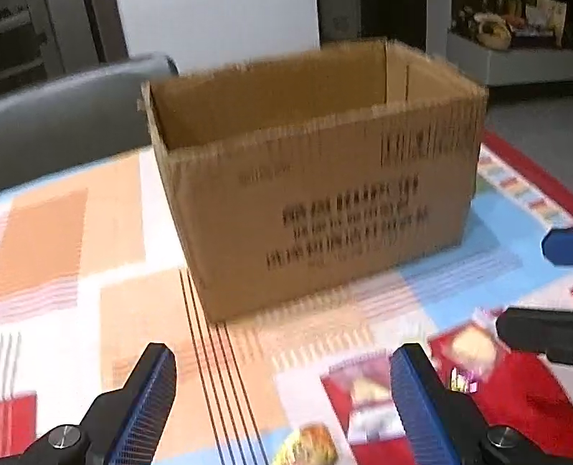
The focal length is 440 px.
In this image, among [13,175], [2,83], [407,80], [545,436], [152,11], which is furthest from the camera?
[2,83]

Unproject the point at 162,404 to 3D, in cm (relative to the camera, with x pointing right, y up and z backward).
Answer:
(-3.2, -4.4, -10.5)

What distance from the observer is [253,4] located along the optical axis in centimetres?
119.7

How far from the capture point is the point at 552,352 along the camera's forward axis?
127 mm

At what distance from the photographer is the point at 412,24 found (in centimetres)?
262.5

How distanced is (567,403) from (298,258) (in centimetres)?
22.5

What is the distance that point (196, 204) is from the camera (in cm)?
25.9

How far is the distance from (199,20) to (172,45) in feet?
0.362

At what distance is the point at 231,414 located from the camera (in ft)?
0.904

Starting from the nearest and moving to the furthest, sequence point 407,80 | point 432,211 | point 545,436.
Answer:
point 545,436 < point 432,211 < point 407,80

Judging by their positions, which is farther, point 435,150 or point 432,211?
point 432,211

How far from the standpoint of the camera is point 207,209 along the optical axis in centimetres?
26.4

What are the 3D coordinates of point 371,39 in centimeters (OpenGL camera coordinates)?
(66.9, 152.3, -321.0)

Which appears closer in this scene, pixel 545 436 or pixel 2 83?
pixel 545 436

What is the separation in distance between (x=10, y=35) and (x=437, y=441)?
3.435 meters

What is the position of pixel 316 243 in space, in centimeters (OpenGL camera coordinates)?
(2.1, -0.8, -31.2)

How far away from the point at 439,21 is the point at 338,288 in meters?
2.512

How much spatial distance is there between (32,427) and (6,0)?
3.630m

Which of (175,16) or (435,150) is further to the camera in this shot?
(175,16)

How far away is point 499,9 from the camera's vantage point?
82.99 inches

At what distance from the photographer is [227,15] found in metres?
1.195

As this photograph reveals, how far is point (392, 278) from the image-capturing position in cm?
35.9

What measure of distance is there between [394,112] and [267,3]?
3.711ft
